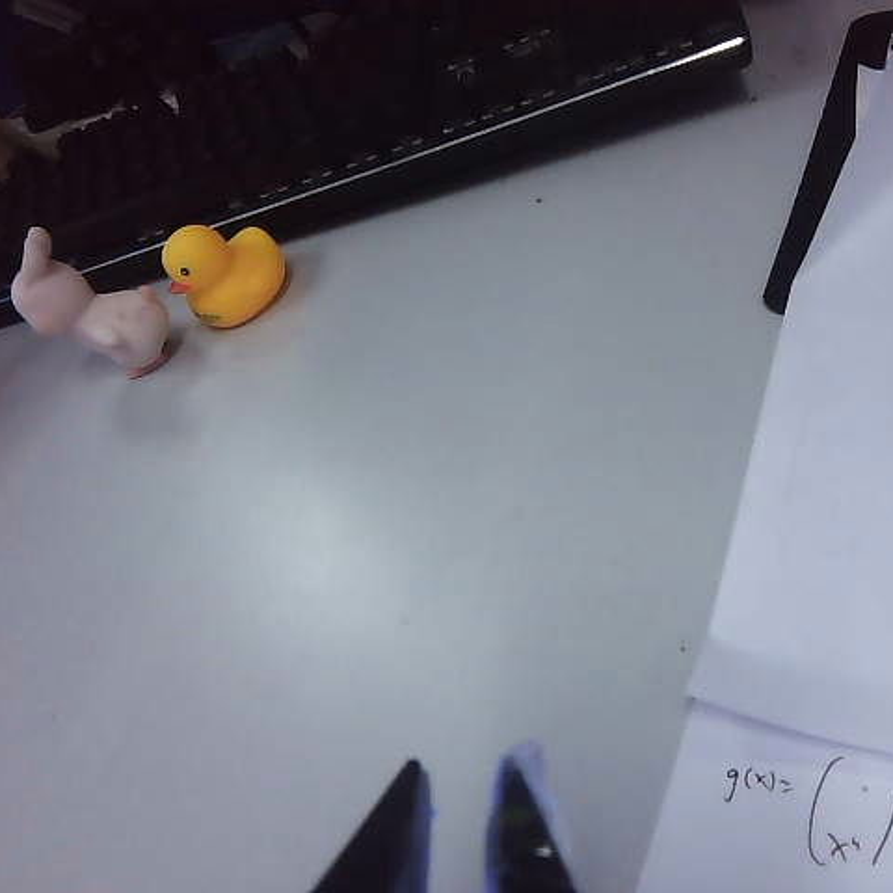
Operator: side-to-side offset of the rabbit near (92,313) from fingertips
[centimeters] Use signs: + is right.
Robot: -18.5
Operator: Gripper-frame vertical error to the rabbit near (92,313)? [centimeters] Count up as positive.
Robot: -5.9
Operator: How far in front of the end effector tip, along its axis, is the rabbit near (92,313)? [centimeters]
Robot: 26.8
